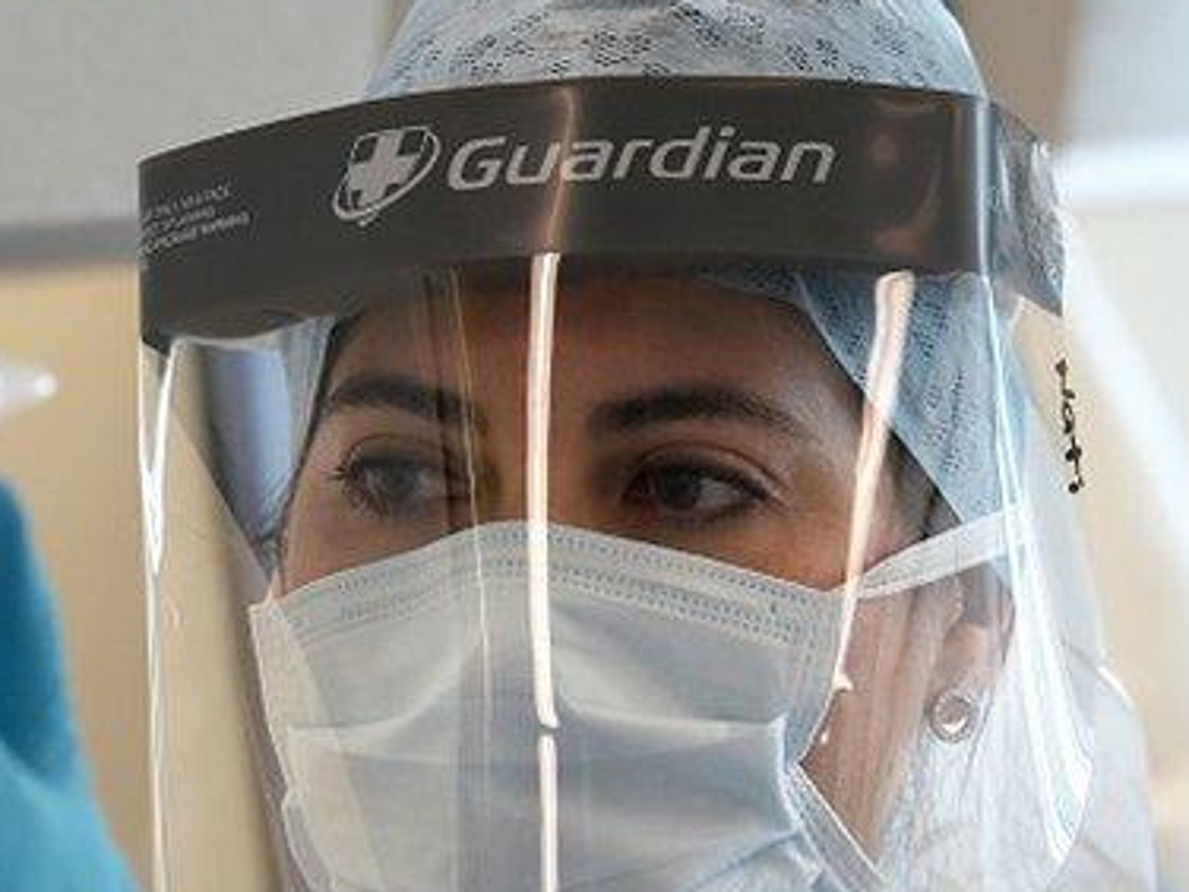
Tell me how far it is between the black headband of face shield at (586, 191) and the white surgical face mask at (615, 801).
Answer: 12.9 centimeters
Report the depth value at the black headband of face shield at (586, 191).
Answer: 110.3 centimeters
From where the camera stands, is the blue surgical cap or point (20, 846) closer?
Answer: Point (20, 846)
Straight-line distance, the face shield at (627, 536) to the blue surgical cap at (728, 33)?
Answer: 13.0 centimeters
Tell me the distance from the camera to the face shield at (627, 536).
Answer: 110.8 centimeters
